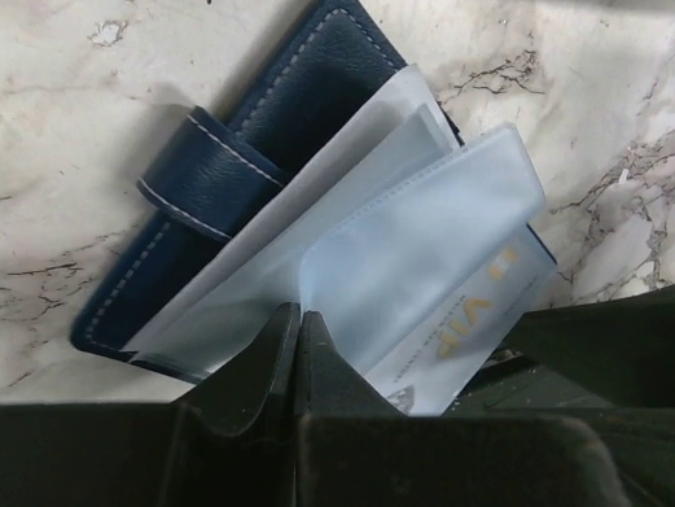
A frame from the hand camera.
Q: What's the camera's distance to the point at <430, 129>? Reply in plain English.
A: Roughly 5.2 inches from the viewpoint.
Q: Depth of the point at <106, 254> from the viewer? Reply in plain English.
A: Close to 4.6 inches.
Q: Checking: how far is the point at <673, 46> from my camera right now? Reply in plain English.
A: Roughly 7.7 inches.
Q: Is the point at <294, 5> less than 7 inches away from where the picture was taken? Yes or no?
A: Yes
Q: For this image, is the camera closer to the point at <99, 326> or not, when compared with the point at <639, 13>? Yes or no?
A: Yes
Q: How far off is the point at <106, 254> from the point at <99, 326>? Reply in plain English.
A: I get 0.8 inches.
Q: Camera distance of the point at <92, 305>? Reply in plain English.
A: Estimated at 4.7 inches.
